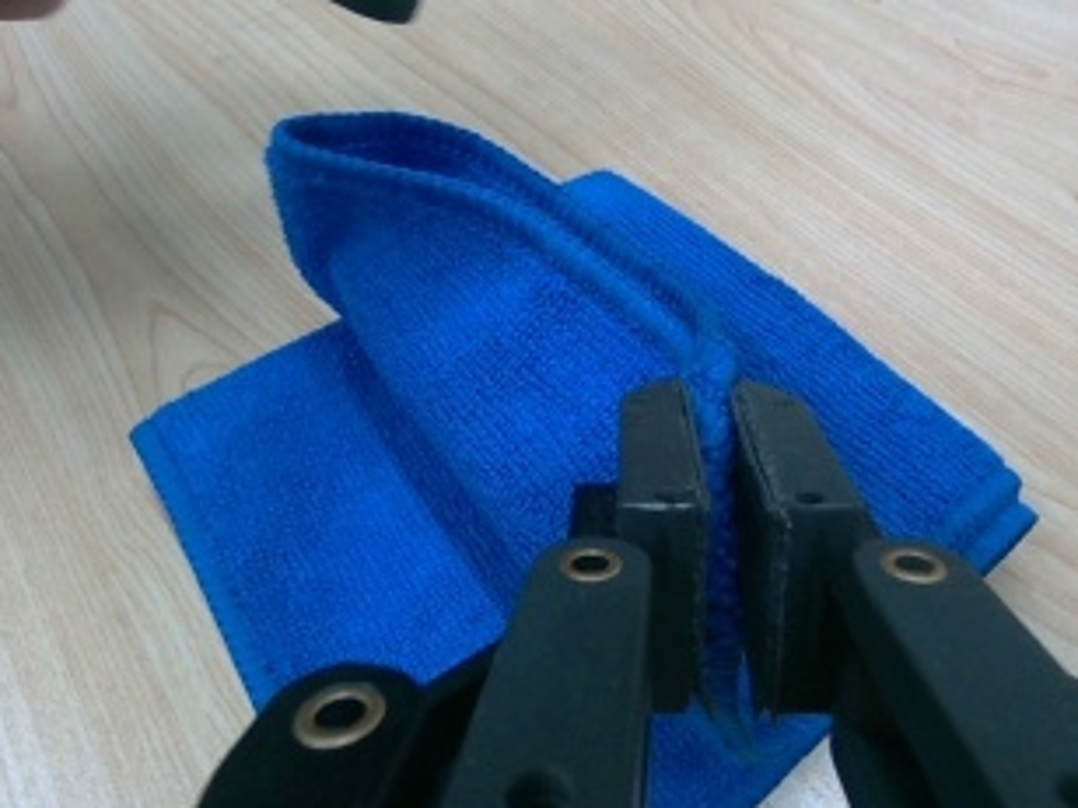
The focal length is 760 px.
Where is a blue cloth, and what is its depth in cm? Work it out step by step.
Pixel: (369, 463)
Endpoints: (134, 442), (814, 309)
Size in the image = √((814 - 134)² + (442 - 309)²) = 693 px
True size ≈ 15.6 cm
Depth = focal length · true size / size in the image = 760 · 15.6 / 693 = 17.1 cm
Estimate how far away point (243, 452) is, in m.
0.168
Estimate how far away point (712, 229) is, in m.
0.231
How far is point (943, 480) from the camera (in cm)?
14.9
